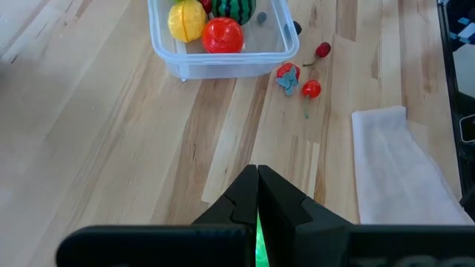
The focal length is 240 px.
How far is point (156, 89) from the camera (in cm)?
29.5
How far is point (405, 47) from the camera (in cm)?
43.3
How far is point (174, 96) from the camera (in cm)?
29.7
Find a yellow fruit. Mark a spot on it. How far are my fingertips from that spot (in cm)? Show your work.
Where the fingertips would meet: pixel (261, 177), depth ≈ 11.0 cm
Yellow fruit: pixel (187, 15), depth ≈ 30.4 cm
Ahead = object depth - fingertip depth = 30.4 - 11.0 = 19.4 cm
Right of the fingertips ≈ -7.6 cm
Down from the fingertips ≈ -17.1 cm
Straight-line distance = √(ahead² + right² + down²) = √(19.4² + (-7.6)² + (-17.1)²) = 27.0 cm
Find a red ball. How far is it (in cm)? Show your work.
Location: (223, 35)
Edges: (202, 35), (243, 35)
Apparent span = 243 - 202 = 41 px
True span ≈ 5.2 cm
Depth = focal length · true span / apparent span = 240 · 5.2 / 41 = 30.4 cm
